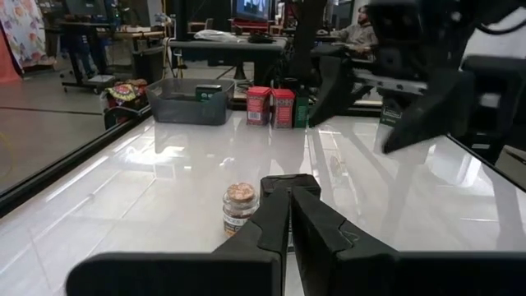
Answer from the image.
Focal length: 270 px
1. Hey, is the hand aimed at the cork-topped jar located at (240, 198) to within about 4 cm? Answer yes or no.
no
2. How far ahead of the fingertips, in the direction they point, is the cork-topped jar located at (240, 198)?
About 0.149 m along the axis.
